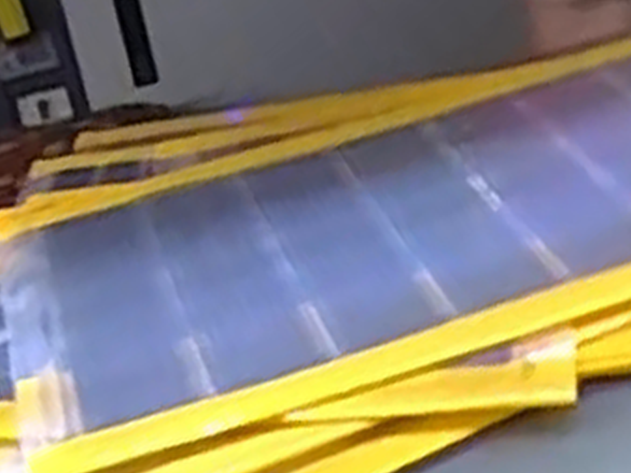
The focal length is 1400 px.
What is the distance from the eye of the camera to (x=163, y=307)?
0.849 metres

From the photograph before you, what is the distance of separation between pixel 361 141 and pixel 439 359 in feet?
1.033

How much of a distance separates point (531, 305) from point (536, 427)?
8.6 cm

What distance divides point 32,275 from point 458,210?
27.5cm

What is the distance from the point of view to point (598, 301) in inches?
30.08

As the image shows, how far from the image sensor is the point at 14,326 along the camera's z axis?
85.9cm

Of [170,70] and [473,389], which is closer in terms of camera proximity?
[473,389]

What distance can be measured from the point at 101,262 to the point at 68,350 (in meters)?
0.097

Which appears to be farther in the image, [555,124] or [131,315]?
[555,124]

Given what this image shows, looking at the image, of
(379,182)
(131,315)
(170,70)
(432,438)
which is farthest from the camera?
(170,70)

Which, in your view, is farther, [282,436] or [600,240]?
[600,240]

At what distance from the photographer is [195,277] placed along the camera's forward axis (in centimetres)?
88.8

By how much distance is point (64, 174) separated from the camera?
1042mm

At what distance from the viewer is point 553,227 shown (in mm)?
896

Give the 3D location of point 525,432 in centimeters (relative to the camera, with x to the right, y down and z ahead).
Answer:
(10.6, 9.9, 70.4)

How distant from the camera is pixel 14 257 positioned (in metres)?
0.935

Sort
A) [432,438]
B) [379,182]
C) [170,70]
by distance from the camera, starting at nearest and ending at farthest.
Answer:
1. [432,438]
2. [379,182]
3. [170,70]

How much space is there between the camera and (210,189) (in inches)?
39.43

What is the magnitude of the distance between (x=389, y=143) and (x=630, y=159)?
0.188 metres

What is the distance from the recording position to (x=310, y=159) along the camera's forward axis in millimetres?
1019

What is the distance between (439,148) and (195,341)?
0.866 ft

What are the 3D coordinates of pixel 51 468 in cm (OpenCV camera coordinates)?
(-13.4, 11.8, 73.3)

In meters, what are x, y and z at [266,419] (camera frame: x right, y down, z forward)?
(-0.025, 0.094, 0.732)
